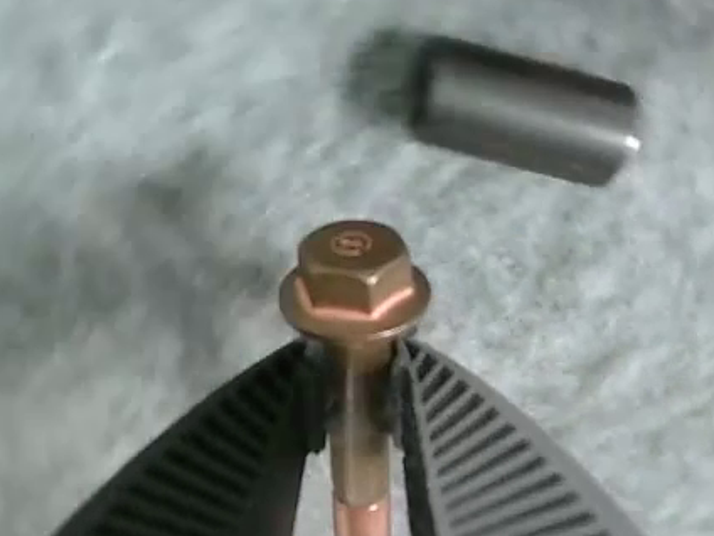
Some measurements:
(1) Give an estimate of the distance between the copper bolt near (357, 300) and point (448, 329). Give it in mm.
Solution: 52 mm
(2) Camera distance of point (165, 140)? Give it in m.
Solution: 0.13 m
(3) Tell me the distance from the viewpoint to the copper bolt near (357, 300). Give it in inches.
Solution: 4 in
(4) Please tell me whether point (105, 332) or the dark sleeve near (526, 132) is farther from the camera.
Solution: Point (105, 332)
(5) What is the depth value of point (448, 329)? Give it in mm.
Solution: 154 mm
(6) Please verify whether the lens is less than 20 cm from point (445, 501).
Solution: Yes
